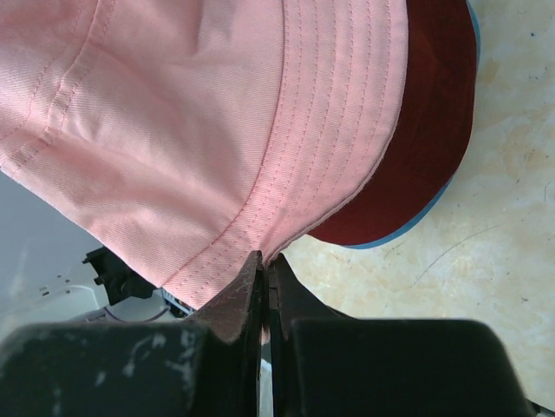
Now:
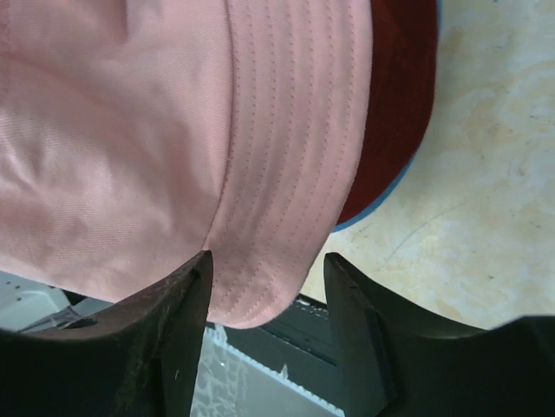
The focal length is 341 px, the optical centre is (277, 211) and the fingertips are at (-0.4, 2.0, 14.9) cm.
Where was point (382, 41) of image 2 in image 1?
[424, 72]
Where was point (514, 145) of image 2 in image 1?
[550, 170]
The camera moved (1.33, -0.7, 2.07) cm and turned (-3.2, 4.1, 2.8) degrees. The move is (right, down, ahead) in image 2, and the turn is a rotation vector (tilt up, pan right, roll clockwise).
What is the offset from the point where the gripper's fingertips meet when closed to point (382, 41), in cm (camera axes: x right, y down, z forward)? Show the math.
Match in image 1: (424, 72)
Lens distortion: small, but the point shifts too little to triangulate reliably
Depth ≈ 17.7 cm
Right of the camera = (x - centre x) * depth / focal length = (382 - 277) * 17.7 / 341 = 5.5 cm
Down from the camera = (y - centre y) * depth / focal length = (41 - 211) * 17.7 / 341 = -8.8 cm
From the fingertips = (right, down, depth) - fingertips = (5.5, -8.8, 17.7) - (-0.4, 2.0, 14.9) = (5.9, -10.8, 2.8) cm
Would closing now pinch that exact spot? no
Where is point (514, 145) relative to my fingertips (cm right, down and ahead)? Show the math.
Match in image 1: (550, 170)
Lens distortion: small
Corrected for the turn = (550, 170) rotated by (3.2, -4.1, -2.8) degrees = (512, 141)
Shift in y = 141 - 145 = -4 px, too small to triangulate
Depth ≈ 26.6 cm
Right of the camera ≈ 18.8 cm
Down from the camera ≈ -5.2 cm
From the fingertips = (right, down, depth) - fingertips = (18.8, -5.2, 26.6) - (-0.4, 2.0, 14.9) = (19.2, -7.2, 11.7) cm
Would closing now pinch that exact spot? no
